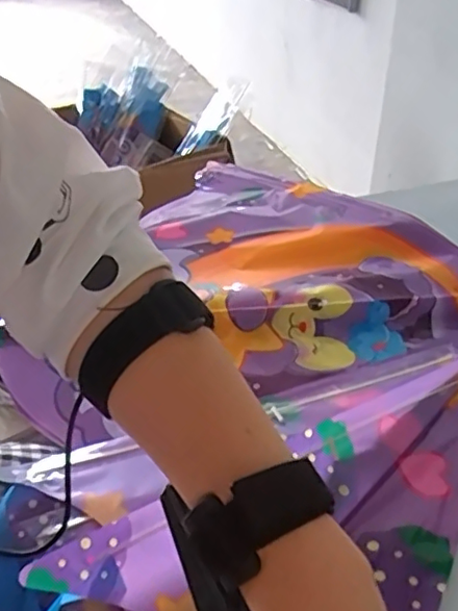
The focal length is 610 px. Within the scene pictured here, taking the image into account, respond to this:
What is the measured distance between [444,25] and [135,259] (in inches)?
41.77

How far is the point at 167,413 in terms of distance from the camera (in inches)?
10.60

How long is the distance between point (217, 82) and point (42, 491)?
8.568 ft

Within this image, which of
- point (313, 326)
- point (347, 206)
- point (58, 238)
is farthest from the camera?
point (347, 206)

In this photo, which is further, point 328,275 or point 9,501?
point 328,275

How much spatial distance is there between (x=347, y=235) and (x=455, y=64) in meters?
0.641

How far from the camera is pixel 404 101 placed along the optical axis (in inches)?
53.65

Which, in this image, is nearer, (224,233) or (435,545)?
(435,545)

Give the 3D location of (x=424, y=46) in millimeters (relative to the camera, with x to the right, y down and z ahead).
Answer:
(386, -513, 1217)

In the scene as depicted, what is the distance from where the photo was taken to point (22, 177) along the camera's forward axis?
26.0cm

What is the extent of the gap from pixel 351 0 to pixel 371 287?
124.0 cm

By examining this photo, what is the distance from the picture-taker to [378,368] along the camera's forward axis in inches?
21.42

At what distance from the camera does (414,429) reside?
493 mm

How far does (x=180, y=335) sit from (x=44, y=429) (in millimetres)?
281

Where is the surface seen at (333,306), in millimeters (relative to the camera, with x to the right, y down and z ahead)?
(103, 1, 605)

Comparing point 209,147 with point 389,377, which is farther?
point 209,147

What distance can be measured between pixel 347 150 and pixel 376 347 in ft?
4.100

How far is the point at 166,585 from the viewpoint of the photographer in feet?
1.171

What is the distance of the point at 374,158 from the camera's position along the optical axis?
1.555 m

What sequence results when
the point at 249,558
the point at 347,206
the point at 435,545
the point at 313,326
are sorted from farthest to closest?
the point at 347,206
the point at 313,326
the point at 435,545
the point at 249,558

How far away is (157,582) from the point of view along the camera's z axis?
0.356 m

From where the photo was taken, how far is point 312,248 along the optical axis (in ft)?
2.344

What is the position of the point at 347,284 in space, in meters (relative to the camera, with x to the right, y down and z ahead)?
(0.121, -0.021, 0.631)
